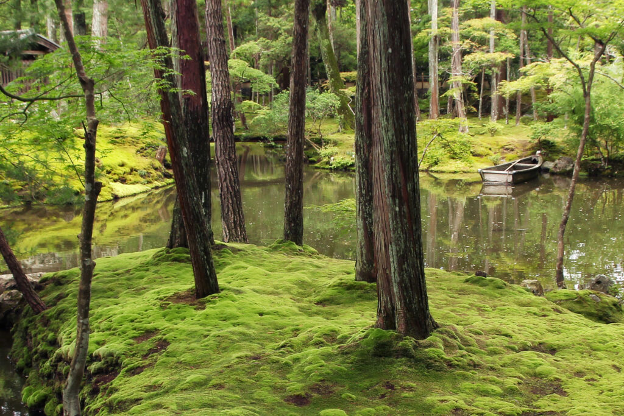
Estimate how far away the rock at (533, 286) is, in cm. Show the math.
Edges: (522, 281), (543, 294)
Actual size ≈ 40.5 cm
Size in pixels = sqrt((543 - 522)^2 + (294 - 281)^2) = 25 px
Focal length ≈ 500 px
Distance from the camera = focal length * actual size / size in pixels = 500 * 40.5 / 25 = 810.0 cm
